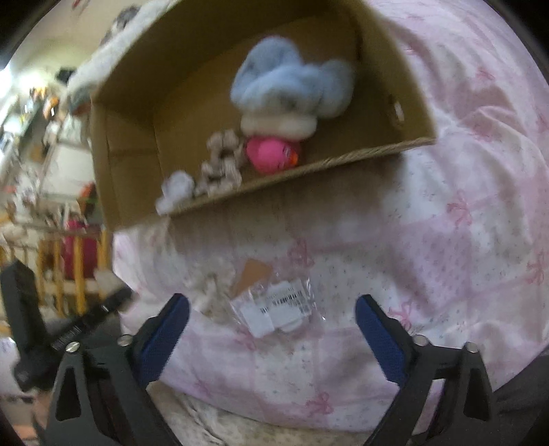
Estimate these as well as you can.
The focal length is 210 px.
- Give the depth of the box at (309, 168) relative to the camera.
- 0.088 metres
